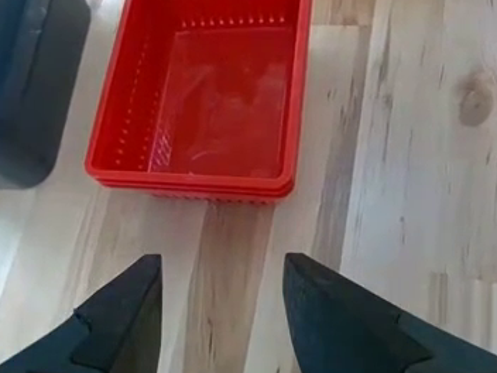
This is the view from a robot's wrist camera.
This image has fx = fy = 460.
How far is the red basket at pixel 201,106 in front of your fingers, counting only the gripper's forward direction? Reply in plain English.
Projected onto the approach axis, the distance from the fingertips to the red basket at pixel 201,106 comes to 231 millimetres.
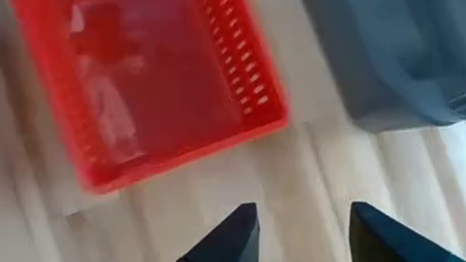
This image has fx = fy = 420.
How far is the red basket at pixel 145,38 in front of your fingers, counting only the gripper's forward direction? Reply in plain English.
Projected onto the approach axis, the distance from the fingertips to the red basket at pixel 145,38 comes to 190 millimetres.
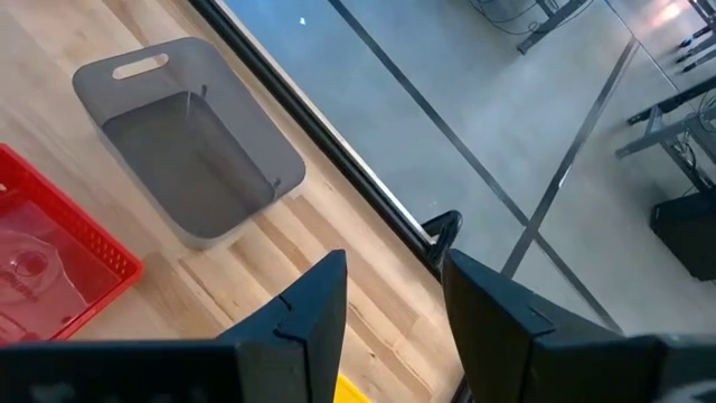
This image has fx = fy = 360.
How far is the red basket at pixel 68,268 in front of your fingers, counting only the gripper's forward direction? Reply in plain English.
Projected onto the approach axis, the distance from the fingertips to the red basket at pixel 68,268 comes to 190 millimetres.
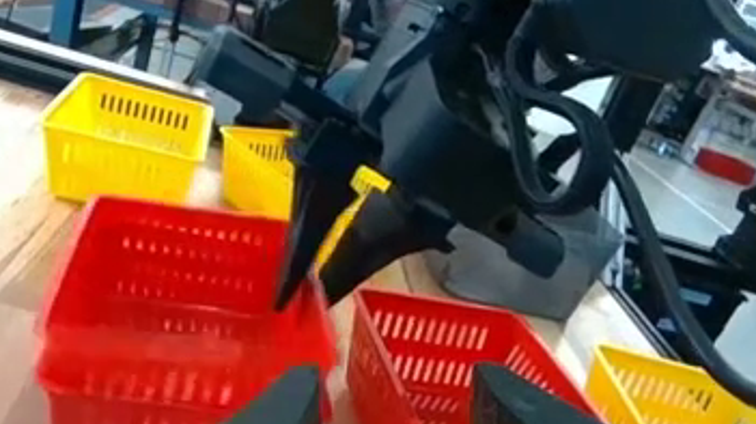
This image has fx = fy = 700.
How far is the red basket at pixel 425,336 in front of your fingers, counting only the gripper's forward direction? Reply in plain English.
Projected onto the approach axis, the distance from the fingertips to the red basket at pixel 425,336 comes to 284 millimetres.
